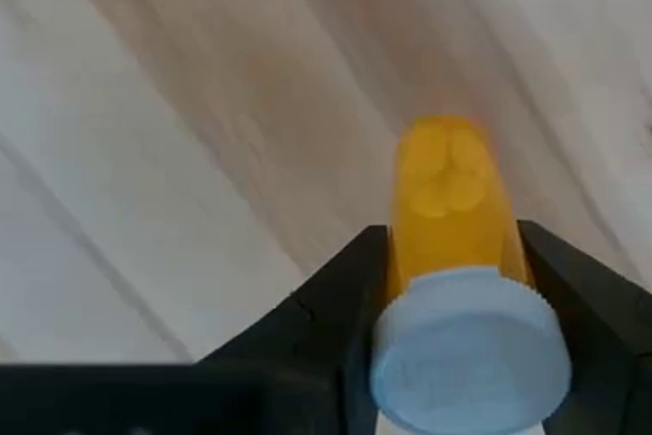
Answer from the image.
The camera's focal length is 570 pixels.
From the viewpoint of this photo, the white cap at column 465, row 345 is seven centimetres away.
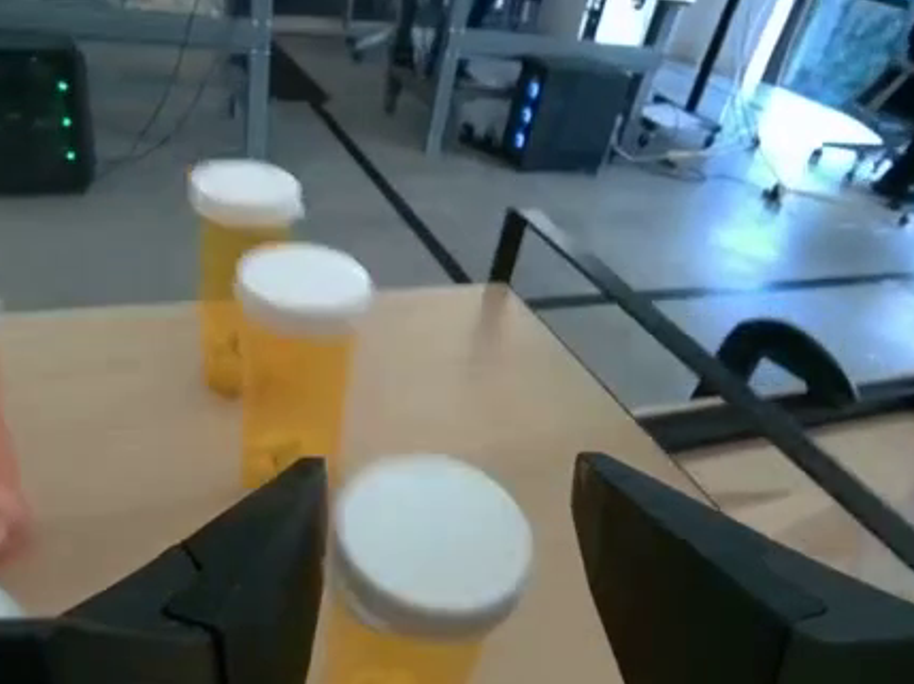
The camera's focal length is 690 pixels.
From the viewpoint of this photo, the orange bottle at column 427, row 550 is nine centimetres away.
